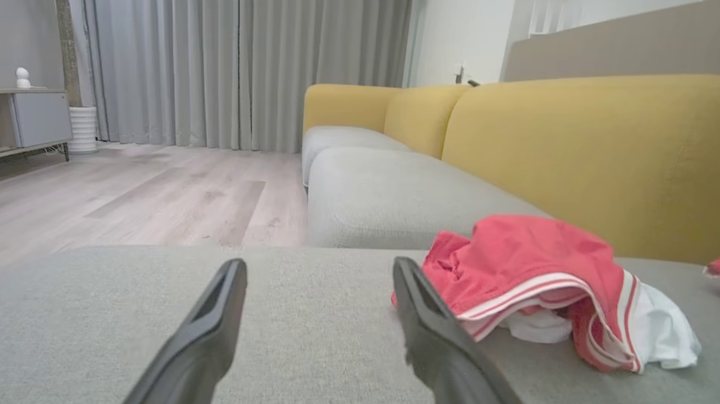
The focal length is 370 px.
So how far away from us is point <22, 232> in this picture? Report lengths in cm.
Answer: 126.9 cm
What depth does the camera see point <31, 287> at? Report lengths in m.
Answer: 0.323 m
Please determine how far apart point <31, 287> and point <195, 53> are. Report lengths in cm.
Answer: 361.4 cm
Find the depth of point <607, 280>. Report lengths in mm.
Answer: 348 mm
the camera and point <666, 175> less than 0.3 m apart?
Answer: No
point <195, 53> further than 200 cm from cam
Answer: Yes
